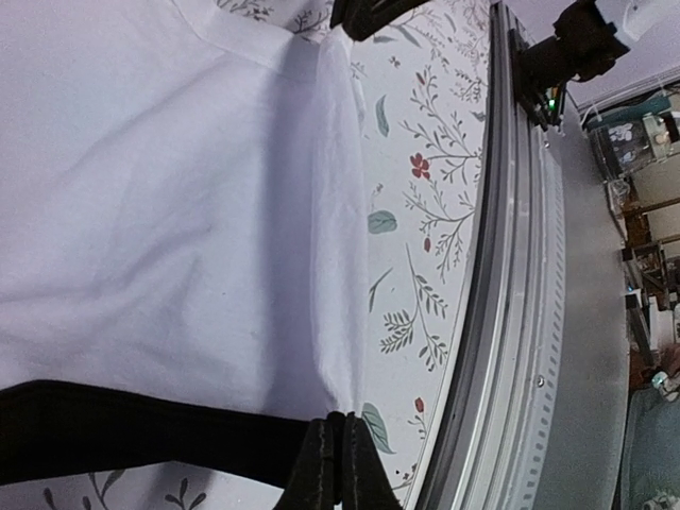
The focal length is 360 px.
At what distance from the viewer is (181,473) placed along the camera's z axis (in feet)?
0.33

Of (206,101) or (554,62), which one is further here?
(554,62)

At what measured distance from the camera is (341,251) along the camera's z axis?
11.3 centimetres

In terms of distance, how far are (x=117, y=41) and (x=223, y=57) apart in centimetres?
4.7

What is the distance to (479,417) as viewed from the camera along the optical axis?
0.652ft

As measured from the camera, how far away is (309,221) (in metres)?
0.14

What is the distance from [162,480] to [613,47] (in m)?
0.53

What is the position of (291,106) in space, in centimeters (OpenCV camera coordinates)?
(-2.0, -6.4, 15.2)

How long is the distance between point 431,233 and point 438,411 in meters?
0.10

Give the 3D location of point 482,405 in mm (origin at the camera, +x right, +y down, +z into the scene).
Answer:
(92, 98, 203)

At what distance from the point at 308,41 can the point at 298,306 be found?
14.3 centimetres

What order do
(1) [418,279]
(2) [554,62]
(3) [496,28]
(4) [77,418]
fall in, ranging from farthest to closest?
1. (3) [496,28]
2. (2) [554,62]
3. (1) [418,279]
4. (4) [77,418]

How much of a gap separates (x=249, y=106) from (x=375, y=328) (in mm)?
113

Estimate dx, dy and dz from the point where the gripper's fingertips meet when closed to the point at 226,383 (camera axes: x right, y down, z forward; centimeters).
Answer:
(-3.8, -0.7, 1.9)

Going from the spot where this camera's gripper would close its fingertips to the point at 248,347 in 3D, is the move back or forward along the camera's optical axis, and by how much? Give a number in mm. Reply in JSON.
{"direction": "forward", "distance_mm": 26}

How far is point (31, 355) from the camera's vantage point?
0.08 metres

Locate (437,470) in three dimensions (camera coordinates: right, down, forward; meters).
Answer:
(0.059, 0.129, 0.180)

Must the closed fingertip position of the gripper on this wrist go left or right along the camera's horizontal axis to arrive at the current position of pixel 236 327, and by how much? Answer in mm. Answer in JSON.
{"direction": "left", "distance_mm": 35}

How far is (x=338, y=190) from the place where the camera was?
12.2 centimetres

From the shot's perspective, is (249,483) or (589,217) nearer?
(249,483)

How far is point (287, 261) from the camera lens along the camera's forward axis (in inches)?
5.22

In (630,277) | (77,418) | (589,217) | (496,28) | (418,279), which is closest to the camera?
(77,418)

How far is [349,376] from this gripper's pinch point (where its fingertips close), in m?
0.02

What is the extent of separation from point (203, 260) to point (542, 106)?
446 mm

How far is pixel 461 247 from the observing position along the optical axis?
0.22 m

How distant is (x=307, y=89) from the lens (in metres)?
0.16

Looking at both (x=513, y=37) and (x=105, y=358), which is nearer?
(x=105, y=358)
